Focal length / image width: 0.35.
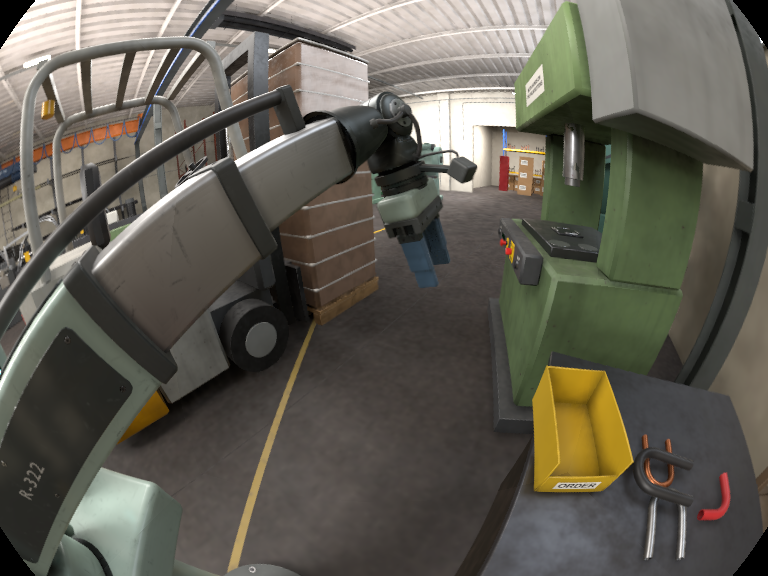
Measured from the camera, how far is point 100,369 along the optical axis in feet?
0.294

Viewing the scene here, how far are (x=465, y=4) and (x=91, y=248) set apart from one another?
7.110 metres

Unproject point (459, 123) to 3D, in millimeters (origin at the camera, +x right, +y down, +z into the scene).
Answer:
(3664, -7982, 11222)

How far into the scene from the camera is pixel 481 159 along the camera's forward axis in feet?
50.746

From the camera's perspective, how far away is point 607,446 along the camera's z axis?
0.307 meters

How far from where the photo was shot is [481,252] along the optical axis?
3755 mm

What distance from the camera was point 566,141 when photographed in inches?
41.48

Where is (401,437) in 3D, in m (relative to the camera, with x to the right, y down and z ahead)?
(0.087, 0.740, 1.210)

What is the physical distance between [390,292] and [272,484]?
2017 mm

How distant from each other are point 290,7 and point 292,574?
749.5 centimetres

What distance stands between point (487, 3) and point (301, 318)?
22.300ft

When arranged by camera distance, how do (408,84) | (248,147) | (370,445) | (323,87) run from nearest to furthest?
(370,445) < (323,87) < (248,147) < (408,84)

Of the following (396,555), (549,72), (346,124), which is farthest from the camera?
(549,72)

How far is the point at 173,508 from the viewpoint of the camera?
8.54 inches

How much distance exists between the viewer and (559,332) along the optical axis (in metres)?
0.947

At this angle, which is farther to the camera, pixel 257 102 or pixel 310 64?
pixel 310 64

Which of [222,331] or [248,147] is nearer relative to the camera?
[222,331]

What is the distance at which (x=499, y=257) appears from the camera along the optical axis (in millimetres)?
3552

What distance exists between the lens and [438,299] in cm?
251.2

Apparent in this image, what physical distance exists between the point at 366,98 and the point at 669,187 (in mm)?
2211

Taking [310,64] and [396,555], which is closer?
[396,555]

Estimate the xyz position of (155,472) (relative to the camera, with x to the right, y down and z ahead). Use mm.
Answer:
(-1198, 967, 828)

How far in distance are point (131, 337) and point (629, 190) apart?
1.201 m
